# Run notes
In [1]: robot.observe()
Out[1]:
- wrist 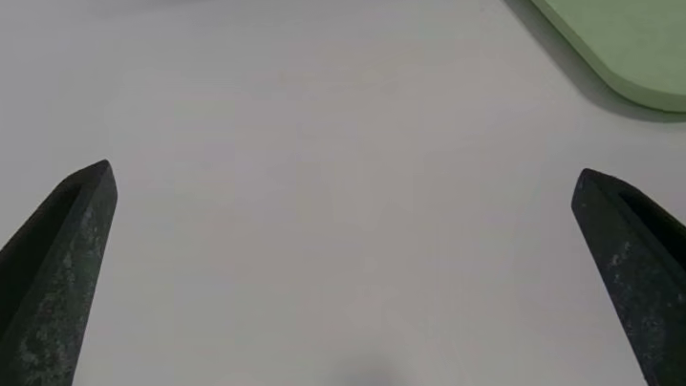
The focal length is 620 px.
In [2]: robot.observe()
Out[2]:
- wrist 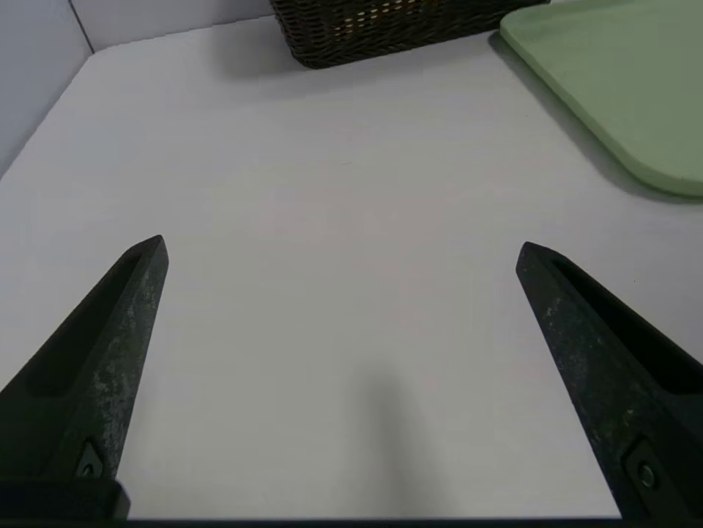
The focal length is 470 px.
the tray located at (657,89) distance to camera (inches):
13
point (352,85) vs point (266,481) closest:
point (266,481)
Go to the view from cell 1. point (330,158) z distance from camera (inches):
11
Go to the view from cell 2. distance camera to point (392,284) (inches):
9
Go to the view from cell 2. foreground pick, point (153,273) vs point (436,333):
point (153,273)
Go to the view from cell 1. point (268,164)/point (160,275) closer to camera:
point (160,275)
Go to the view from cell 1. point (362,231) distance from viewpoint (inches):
10
